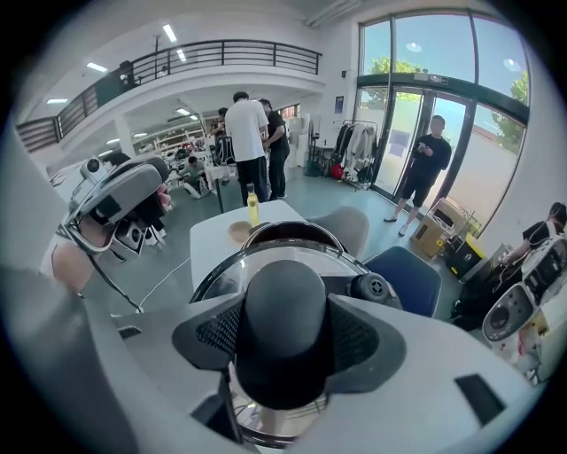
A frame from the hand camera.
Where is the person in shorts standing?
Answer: Next to the glass doors
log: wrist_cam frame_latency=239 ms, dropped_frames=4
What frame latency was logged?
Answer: 239 ms
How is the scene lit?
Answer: Daylight comes through the large windows and ceiling lights are on.
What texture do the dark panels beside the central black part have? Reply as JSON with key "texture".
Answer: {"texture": "perforated mesh"}
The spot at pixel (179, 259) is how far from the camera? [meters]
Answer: 1.57 m
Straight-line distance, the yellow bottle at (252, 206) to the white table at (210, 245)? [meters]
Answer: 0.31 m
